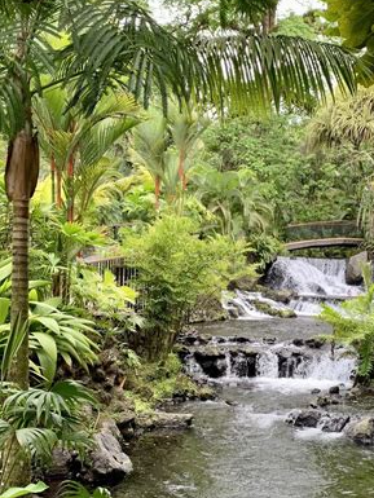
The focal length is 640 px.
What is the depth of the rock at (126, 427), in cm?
853.9
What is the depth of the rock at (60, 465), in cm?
685.9
